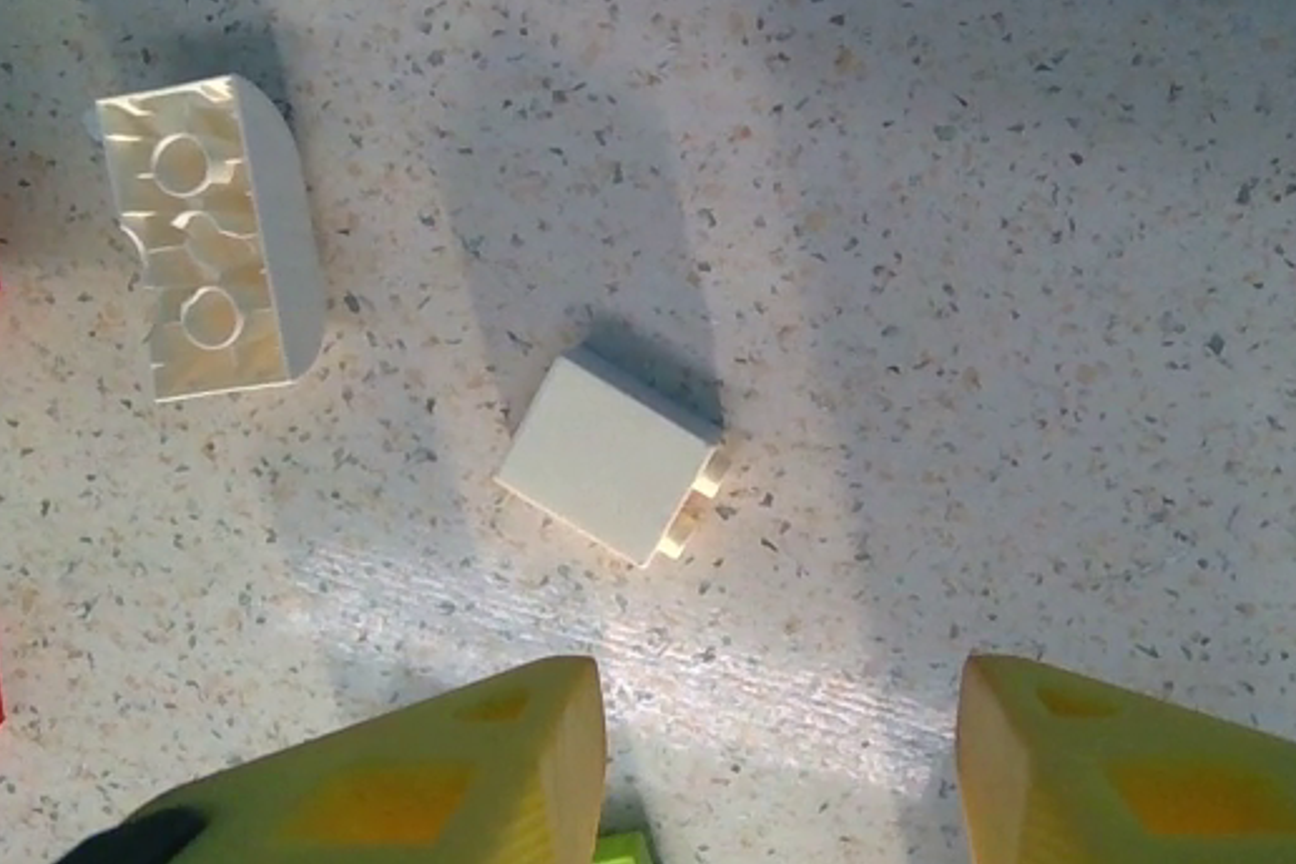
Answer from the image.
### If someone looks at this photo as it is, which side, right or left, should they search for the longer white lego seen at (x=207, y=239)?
Left

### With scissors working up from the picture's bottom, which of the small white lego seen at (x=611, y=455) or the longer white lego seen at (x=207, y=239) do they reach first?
The small white lego

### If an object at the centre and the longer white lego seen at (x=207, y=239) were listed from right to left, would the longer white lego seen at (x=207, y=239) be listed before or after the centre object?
After

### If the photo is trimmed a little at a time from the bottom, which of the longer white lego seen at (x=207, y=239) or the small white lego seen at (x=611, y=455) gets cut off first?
The small white lego

